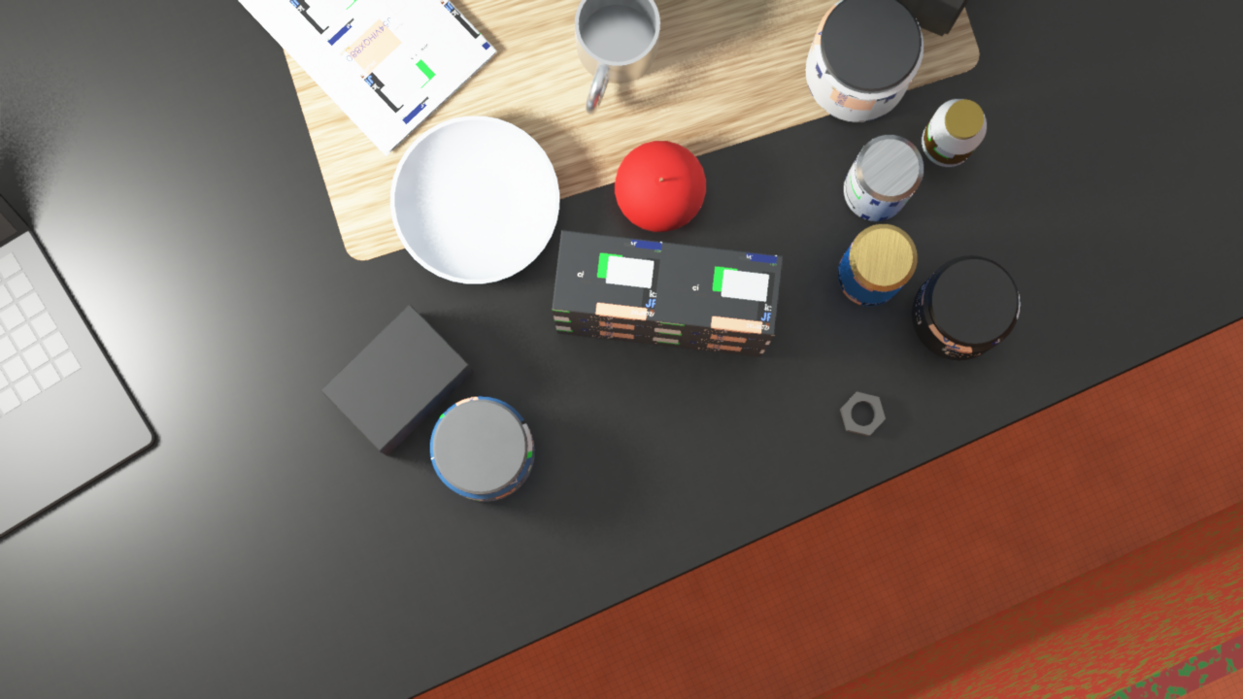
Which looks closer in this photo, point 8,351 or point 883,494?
point 8,351

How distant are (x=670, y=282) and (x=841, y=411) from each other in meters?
0.269

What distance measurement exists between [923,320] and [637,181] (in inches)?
10.02

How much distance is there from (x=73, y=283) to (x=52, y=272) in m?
0.021

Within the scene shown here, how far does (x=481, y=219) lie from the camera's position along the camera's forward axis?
2.504 metres

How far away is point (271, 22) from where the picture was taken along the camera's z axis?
250.9 centimetres

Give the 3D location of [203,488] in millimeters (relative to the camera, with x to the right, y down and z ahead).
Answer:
(-342, 114, 2493)

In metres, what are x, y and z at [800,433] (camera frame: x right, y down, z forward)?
(0.147, 0.069, 2.498)

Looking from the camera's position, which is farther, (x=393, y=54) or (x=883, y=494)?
(x=883, y=494)

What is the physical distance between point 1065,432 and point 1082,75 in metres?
0.903

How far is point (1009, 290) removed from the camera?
7.842ft

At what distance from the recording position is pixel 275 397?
98.39 inches

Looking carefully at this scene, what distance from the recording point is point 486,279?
2.465m

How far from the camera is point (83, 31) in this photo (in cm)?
252.2

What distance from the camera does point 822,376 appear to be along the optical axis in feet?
8.208

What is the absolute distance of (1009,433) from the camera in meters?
3.360

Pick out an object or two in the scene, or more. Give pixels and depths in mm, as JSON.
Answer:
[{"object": "can", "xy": [883, 178], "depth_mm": 2380}, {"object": "nut", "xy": [875, 407], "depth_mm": 2483}]

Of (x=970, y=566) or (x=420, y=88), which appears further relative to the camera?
(x=970, y=566)
